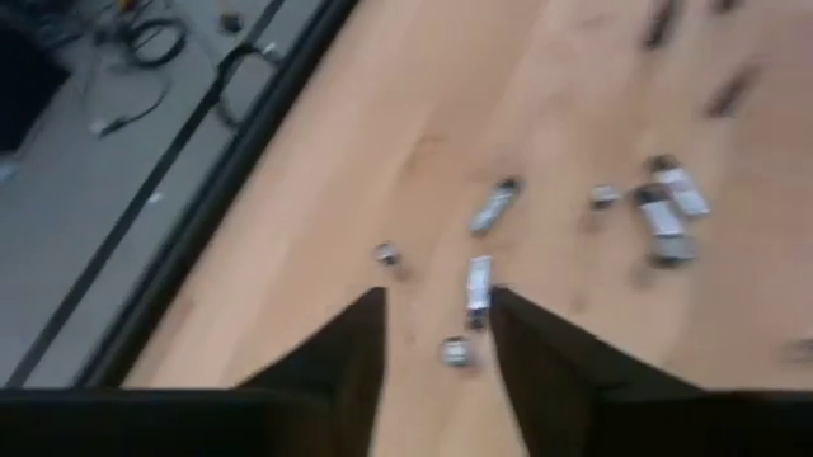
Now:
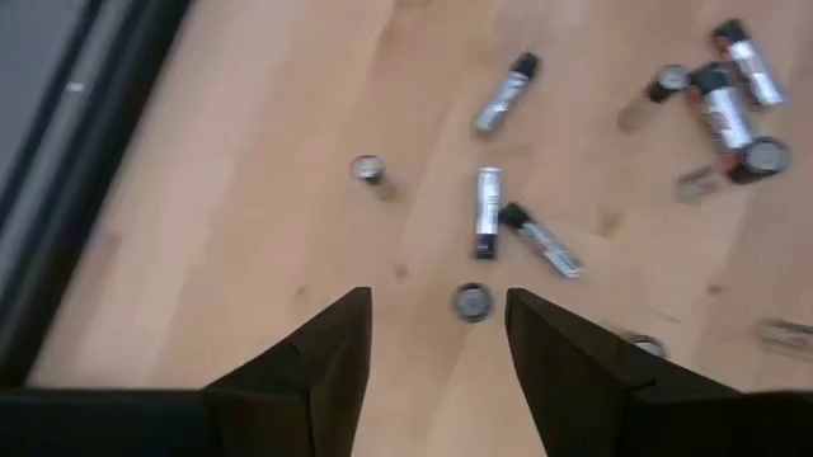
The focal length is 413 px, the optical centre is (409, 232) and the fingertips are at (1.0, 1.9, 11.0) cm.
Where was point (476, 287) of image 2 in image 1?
[464, 340]
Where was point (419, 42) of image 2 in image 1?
[432, 167]
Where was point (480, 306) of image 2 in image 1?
[468, 356]
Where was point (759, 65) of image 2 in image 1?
[685, 185]
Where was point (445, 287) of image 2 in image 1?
[442, 345]
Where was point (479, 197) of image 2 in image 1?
[473, 278]
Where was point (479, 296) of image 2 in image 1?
[467, 348]
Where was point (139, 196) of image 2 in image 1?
[214, 271]
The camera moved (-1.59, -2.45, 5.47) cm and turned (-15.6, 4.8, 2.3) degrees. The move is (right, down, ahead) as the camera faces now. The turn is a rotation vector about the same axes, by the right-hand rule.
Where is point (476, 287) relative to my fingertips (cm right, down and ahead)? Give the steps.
In image 1: (464, 340)
Lens distortion: small
Without the rotation = (464, 340) rotated by (15.6, -4.8, -2.3) degrees = (430, 223)
Disparity in y = 223 - 287 = -64 px
Pixels from centre = 223 - 232 = -9 px
Depth = (focal length * move down - pixels from centre * move ahead) / disparity = (413 * (-2.45) - (-9) * 5.47) / (-64) = (-1011.85 - (-49.23)) / (-64) = -962.62 / (-64) = 15.0 cm
Right of the camera = (x - centre x) * depth / focal length = (476 - 409) * 15.0 / 413 = 2.4 cm
Down from the camera = (y - centre y) * depth / focal length = (287 - 232) * 15.0 / 413 = 2.0 cm
From the fingertips = (right, down, depth) - fingertips = (2.4, 2.0, 15.0) - (1.0, 1.9, 11.0) = (1.4, 0.1, 4.0) cm
If I closed now, would that point be between the fingertips? no
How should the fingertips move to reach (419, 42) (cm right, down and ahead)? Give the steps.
In image 1: (432, 167)
Lens distortion: small
Without the rotation = (432, 167) rotated by (15.6, -4.8, -2.3) degrees = (392, 43)
Disparity in x = 392 - 419 = -27 px
Pixels from centre = 392 - 409 = -17 px
Depth = (focal length * move right - pixels from centre * move ahead) / disparity = (413 * (-1.59) - (-17) * 5.47) / (-27) = (-656.67 - (-92.99)) / (-27) = -563.68 / (-27) = 20.9 cm
Right of the camera = (x - centre x) * depth / focal length = (419 - 409) * 20.9 / 413 = 0.5 cm
Down from the camera = (y - centre y) * depth / focal length = (42 - 232) * 20.9 / 413 = -9.6 cm
From the fingertips = (right, down, depth) - fingertips = (0.5, -9.6, 20.9) - (1.0, 1.9, 11.0) = (-0.5, -11.5, 9.9) cm
If I closed now, would that point be between the fingertips? no
